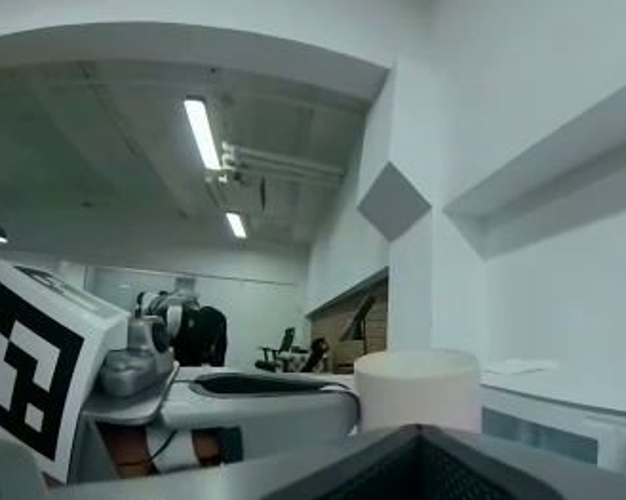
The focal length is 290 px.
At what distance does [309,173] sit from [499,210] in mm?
2828

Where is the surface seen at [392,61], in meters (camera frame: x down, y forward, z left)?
(-0.828, 1.133, -0.283)

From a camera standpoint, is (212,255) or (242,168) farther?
(212,255)

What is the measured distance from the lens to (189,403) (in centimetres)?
12.5

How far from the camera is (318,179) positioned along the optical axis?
136.78 inches

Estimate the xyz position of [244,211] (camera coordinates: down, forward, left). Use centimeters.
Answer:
(-63.3, 511.0, 114.9)

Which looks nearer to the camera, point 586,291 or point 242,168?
point 586,291

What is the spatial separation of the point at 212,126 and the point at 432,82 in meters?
2.50

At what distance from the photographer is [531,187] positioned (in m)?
0.61

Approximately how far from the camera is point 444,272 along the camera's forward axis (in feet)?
2.61

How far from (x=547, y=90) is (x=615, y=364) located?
0.60 metres

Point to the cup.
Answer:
(417, 390)

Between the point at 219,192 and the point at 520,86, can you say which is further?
the point at 219,192

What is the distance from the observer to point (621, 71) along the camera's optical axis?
0.843 feet

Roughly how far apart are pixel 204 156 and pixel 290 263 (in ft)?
9.38

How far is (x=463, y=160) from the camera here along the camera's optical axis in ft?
2.49

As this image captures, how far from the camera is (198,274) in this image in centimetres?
576.7

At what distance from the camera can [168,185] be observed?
522.0 centimetres
